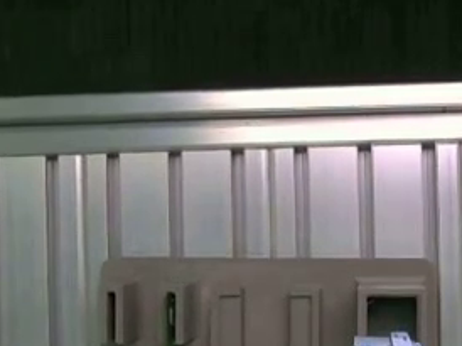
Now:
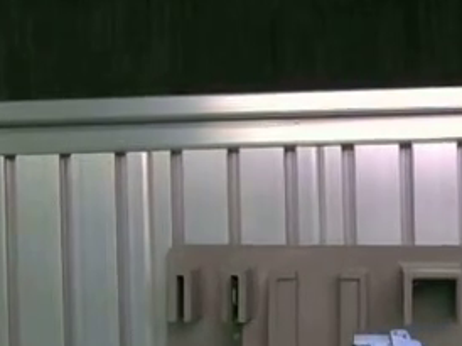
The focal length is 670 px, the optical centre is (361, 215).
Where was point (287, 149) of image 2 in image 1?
[234, 152]
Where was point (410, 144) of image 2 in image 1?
[370, 146]
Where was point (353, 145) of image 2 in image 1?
[306, 148]
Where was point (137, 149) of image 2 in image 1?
[71, 152]
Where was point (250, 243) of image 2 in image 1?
[193, 256]
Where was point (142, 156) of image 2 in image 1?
[76, 160]
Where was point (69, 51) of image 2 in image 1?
[47, 54]
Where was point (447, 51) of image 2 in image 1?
[436, 54]
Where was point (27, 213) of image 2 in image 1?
out of view
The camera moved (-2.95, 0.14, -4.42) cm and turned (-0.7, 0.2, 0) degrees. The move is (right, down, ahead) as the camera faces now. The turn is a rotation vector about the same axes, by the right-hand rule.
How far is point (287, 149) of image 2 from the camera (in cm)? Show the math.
In image 1: (234, 152)
Lens distortion: small
Without the rotation = (234, 152) rotated by (0.7, -0.2, 0) degrees = (231, 144)
Parallax in x = 231 - 287 = -56 px
Pixels from centre = 231 - 361 = -130 px
Depth = (focal length × move right - pixels from centre × move ahead) / parallax = (670 × (-2.95) - (-130) × (-4.42)) / (-56) = (-1976.5 - 574.6) / (-56) = -2551.1 / (-56) = 45.6 cm
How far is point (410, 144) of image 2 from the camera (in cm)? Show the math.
In image 1: (370, 146)
Lens distortion: small
Without the rotation = (370, 146) rotated by (0.7, -0.2, 0) degrees = (368, 138)
Parallax in x = 368 - 410 = -42 px
Pixels from centre = 368 - 361 = 7 px
Depth = (focal length × move right - pixels from centre × move ahead) / parallax = (670 × (-2.95) - 7 × (-4.42)) / (-42) = (-1976.5 - (-30.94)) / (-42) = -1945.56 / (-42) = 46.3 cm
